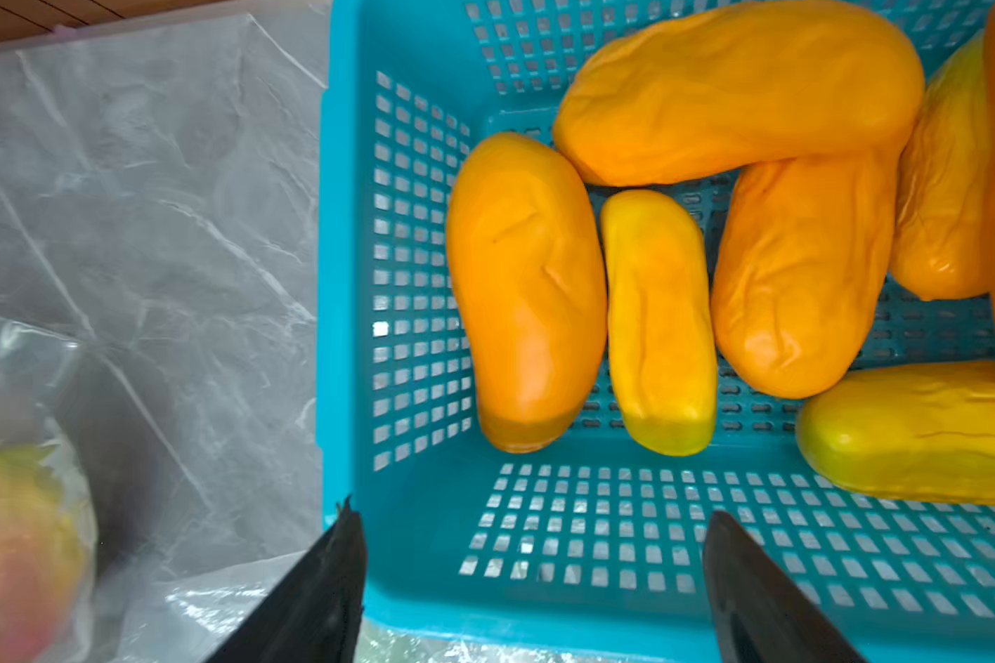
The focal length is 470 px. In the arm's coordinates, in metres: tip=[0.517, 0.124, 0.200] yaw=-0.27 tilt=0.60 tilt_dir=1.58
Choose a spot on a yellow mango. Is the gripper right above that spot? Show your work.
Yellow mango: at (664, 358)
Going straight down, the gripper lands at: (595, 400)
Offset right in the image ~ 0.035 m
Offset up in the image ~ 0.026 m
Image right, in the arm's axes = (cos(yaw), sin(yaw)) = (cos(-0.27), sin(-0.27)) = (0.964, -0.267)
Image up, in the arm's axes = (-sin(yaw), cos(yaw)) = (0.267, 0.964)
Move = offset right * image right + offset up * image up = 0.035 * (0.964, -0.267) + 0.026 * (0.267, 0.964) = (0.041, 0.016) m
Goal = tip + move = (0.517, 0.124) + (0.041, 0.016) = (0.558, 0.140) m
Distance to move = sqrt(0.041**2 + 0.016**2) = 0.044 m
Lined up (within 0.02 m)? 0.044 >= 0.02, so no
